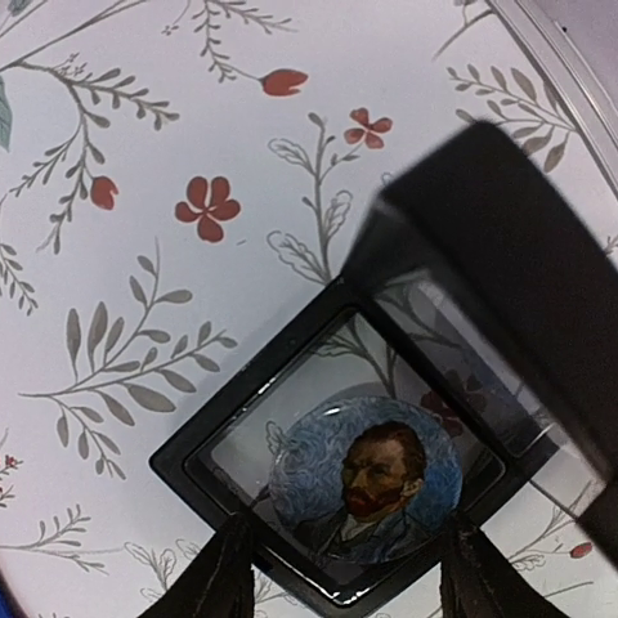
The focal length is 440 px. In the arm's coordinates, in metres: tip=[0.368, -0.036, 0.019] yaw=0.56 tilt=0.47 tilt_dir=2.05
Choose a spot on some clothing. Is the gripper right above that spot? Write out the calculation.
Clothing: at (397, 534)
Spot straight below the gripper: (346, 531)
Error right in the image ≈ 0.011 m
Error up in the image ≈ 0.000 m
Image right, in the arm's axes = (cos(yaw), sin(yaw)) = (cos(0.56), sin(0.56)) = (0.847, 0.531)
Image up, in the arm's axes = (-sin(yaw), cos(yaw)) = (-0.531, 0.847)
Move = error right × image right + error up × image up = 0.011 × (0.847, 0.531) + 0.000 × (-0.531, 0.847) = (0.009, 0.006) m
Target = tip + move = (0.368, -0.036) + (0.009, 0.006) = (0.377, -0.030) m
Distance to move = √(0.009² + 0.006²) = 0.011 m
Lined up (within 0.02 m)? 0.011 < 0.02, so yes
